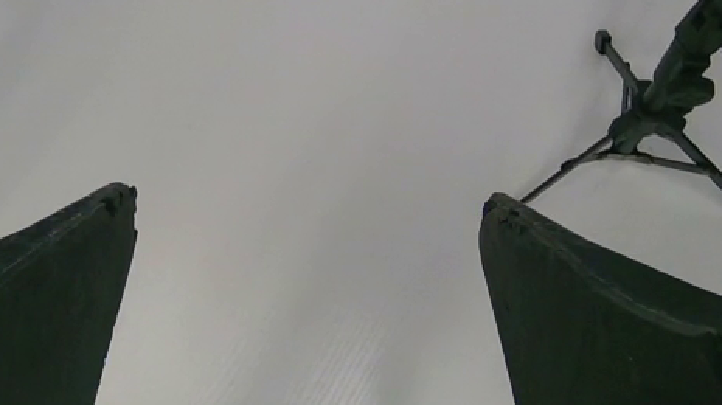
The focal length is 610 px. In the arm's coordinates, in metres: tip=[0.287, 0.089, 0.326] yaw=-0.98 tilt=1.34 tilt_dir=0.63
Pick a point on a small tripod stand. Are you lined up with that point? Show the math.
Small tripod stand: at (677, 89)
Where the gripper would land if lowered straight down: (394, 351)
Offset right in the picture ~ 0.163 m
Offset up in the picture ~ 0.108 m
Picture right, in the arm's axes = (cos(yaw), sin(yaw)) = (cos(-0.98), sin(-0.98)) = (0.557, -0.830)
Picture up, in the arm's axes = (-sin(yaw), cos(yaw)) = (0.830, 0.557)
Move = offset right * picture right + offset up * picture up = 0.163 * (0.557, -0.830) + 0.108 * (0.830, 0.557) = (0.180, -0.075) m
Target = tip + move = (0.287, 0.089) + (0.180, -0.075) = (0.467, 0.014) m
Distance to move = sqrt(0.180**2 + (-0.075)**2) = 0.195 m
Lined up (within 0.02 m)? 0.195 >= 0.02, so no
